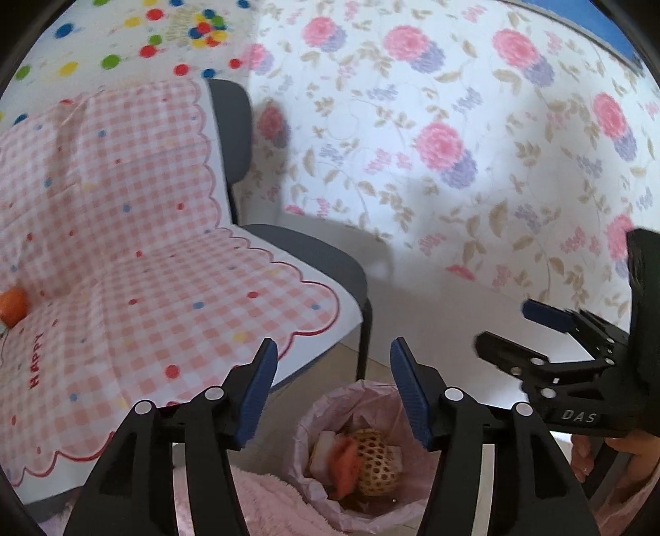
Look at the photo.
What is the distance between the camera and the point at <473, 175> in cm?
approximately 44.7 centimetres

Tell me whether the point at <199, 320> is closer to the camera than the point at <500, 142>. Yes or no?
yes

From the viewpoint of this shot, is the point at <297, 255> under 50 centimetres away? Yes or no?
yes

